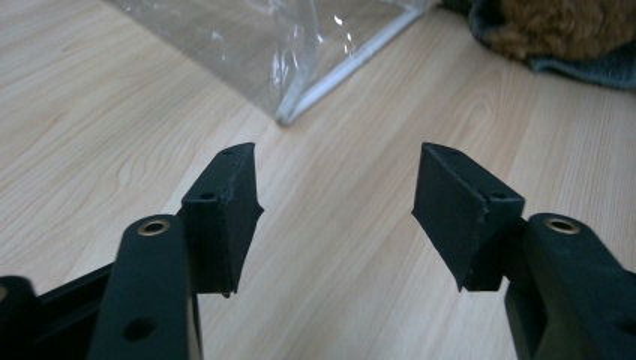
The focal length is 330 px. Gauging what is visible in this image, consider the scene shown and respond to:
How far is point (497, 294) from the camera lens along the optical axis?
0.166 m

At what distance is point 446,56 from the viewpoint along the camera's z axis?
27.9 cm

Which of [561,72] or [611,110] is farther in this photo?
[561,72]

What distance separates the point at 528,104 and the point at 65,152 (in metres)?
0.329

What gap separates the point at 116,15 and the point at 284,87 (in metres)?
0.180

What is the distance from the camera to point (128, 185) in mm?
193

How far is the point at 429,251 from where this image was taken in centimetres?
17.8

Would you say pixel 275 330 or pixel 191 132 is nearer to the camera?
pixel 275 330

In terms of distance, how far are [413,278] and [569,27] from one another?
0.233 meters

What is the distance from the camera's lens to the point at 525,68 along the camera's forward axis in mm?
276

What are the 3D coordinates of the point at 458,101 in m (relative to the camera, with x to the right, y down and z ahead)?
(0.107, -0.060, 0.247)

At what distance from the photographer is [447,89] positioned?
0.836 ft

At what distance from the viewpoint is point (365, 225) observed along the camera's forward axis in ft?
0.607

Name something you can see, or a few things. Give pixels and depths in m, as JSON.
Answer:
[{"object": "bag", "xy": [263, 45], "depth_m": 0.275}]

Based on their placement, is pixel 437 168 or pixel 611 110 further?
pixel 611 110

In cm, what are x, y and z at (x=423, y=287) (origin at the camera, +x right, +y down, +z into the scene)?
(5.4, 5.5, 16.7)

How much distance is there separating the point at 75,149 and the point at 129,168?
4.1 cm

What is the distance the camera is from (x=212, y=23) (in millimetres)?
290
